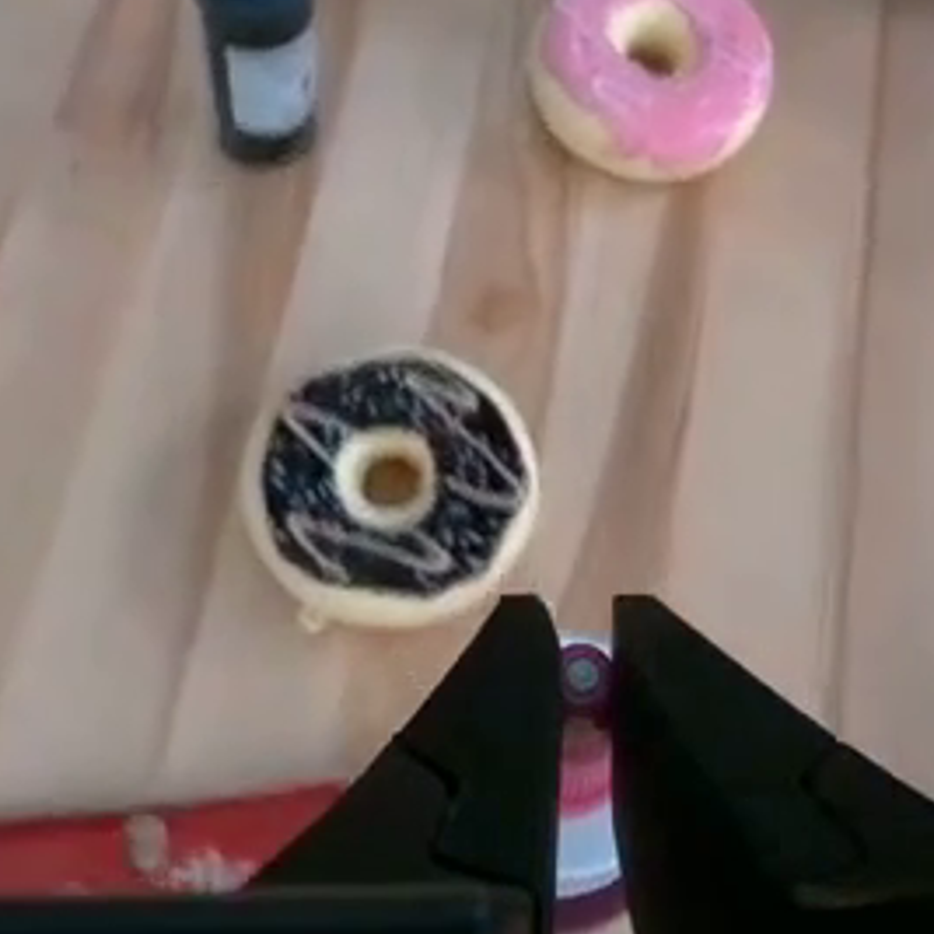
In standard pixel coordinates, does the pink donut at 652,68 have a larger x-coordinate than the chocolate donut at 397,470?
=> yes
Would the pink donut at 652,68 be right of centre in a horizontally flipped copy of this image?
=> no
